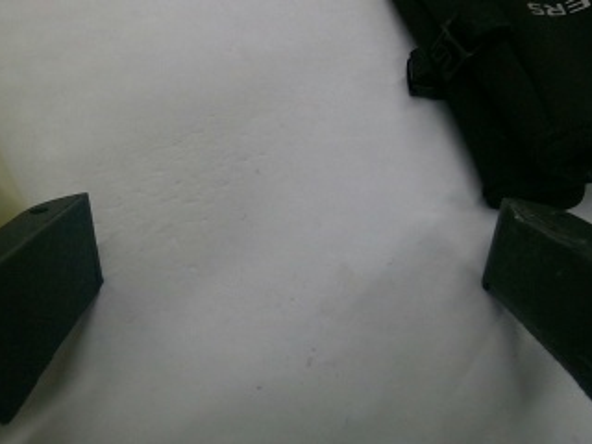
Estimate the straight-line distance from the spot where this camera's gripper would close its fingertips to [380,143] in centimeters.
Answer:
3.6

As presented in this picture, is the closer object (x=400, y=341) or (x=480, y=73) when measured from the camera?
(x=400, y=341)

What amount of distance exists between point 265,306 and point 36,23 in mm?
115

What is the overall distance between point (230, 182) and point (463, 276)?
62 millimetres

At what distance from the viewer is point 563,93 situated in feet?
0.331

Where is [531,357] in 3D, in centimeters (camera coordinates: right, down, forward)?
(5.2, 3.0, 9.3)

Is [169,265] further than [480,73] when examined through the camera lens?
No

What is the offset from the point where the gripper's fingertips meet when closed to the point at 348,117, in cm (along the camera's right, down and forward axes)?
(1.3, -3.6, 0.3)

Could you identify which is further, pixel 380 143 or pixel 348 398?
pixel 380 143

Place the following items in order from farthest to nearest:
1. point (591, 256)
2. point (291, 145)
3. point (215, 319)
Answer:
point (291, 145) > point (215, 319) > point (591, 256)

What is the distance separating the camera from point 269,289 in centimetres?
9.2

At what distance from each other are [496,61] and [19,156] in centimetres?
12.8

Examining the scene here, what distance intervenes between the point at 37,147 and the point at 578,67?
0.457 ft

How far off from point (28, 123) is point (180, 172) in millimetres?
45

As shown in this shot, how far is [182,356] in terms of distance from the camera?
0.275 feet

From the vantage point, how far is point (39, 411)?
0.249 ft

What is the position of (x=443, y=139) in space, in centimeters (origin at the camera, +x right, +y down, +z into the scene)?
(4.1, -2.3, 11.6)

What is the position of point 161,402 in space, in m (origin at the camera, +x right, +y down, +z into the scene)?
(-0.027, 0.037, 0.080)

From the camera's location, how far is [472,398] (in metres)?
0.088

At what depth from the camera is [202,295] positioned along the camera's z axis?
0.090 meters

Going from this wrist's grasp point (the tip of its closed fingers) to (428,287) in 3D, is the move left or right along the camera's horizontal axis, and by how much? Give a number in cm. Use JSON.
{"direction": "right", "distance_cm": 2.9}

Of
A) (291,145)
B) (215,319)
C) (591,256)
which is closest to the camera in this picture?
(591,256)

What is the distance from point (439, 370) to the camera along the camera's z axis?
0.293 feet

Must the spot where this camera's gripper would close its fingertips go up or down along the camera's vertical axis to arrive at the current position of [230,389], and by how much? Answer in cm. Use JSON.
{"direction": "down", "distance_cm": 2.8}

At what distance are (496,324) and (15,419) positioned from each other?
0.344 ft

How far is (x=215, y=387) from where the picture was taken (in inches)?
3.22

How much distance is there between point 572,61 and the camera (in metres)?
0.105
